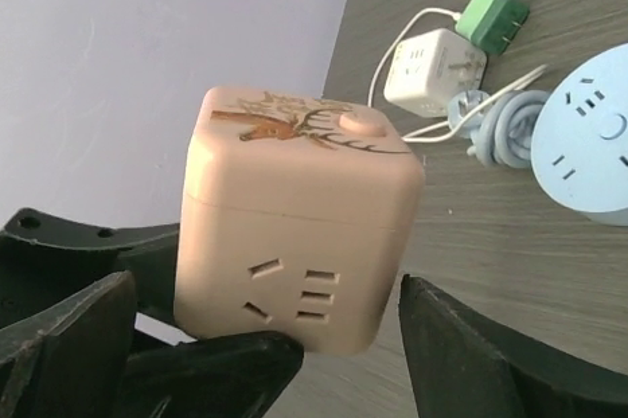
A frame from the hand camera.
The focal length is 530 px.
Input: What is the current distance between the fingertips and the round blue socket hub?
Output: approx. 24.5 centimetres
